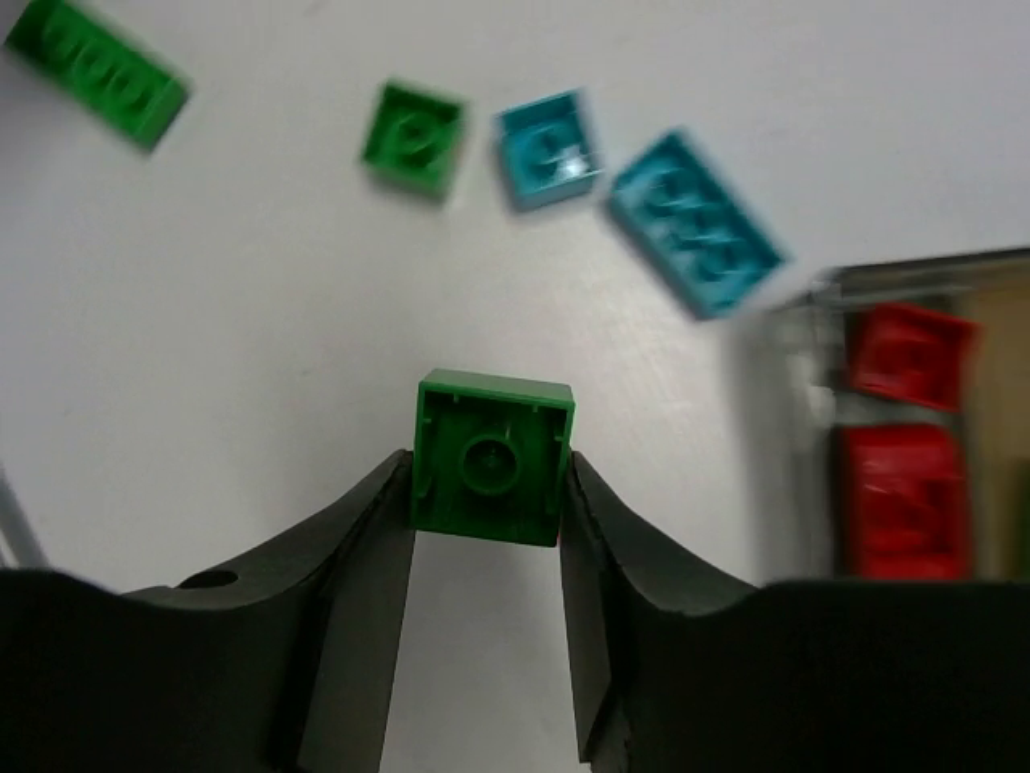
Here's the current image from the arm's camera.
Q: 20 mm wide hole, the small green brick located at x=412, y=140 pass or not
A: No.
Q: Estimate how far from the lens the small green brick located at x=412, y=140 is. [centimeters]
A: 23.0 cm.
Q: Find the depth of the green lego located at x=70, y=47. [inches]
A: Its depth is about 9.5 in.
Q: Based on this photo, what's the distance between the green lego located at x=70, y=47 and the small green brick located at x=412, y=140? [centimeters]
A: Roughly 14.2 cm.
